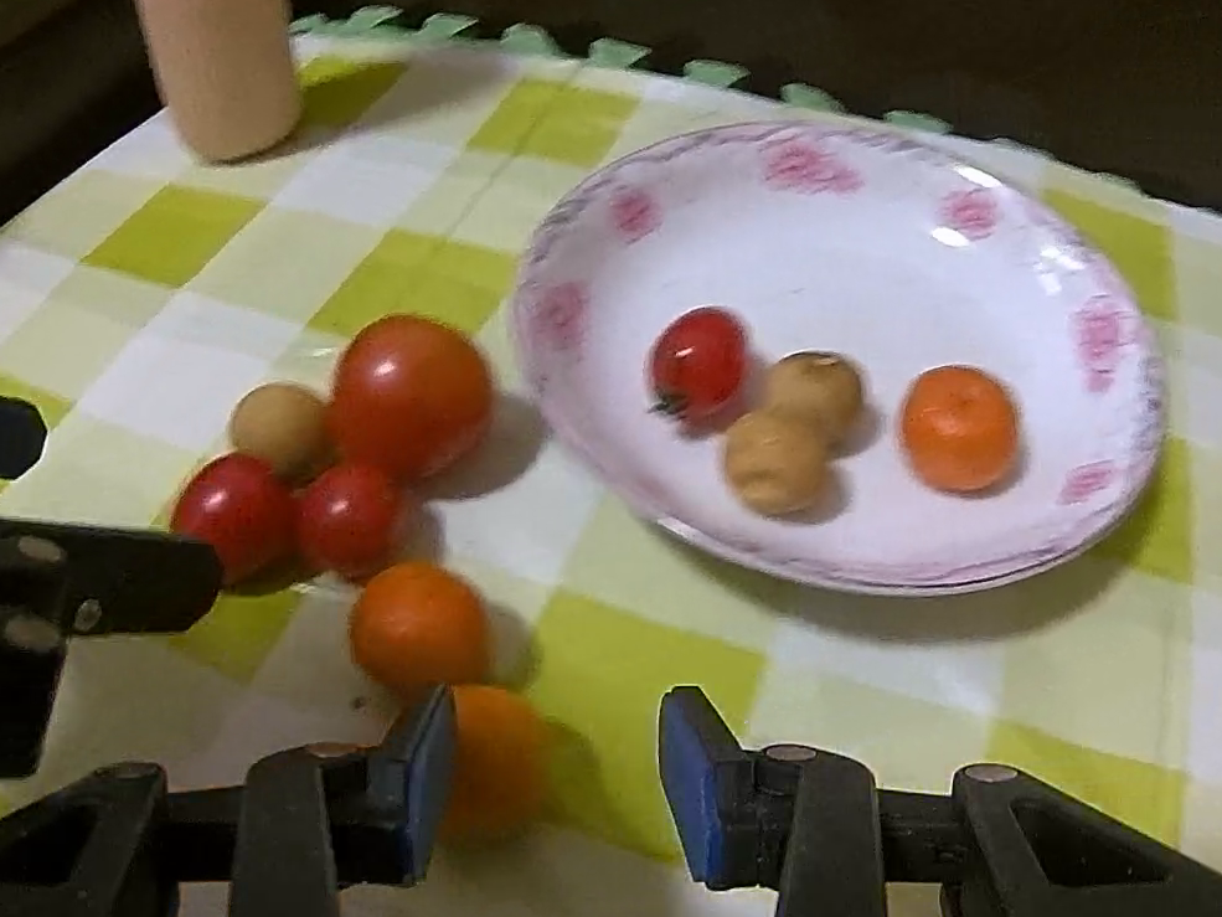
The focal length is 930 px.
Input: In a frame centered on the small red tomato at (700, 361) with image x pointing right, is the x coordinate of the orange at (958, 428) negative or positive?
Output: positive
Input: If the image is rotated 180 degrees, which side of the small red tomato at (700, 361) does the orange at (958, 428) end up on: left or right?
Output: left
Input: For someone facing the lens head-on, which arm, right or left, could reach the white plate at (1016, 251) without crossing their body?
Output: left
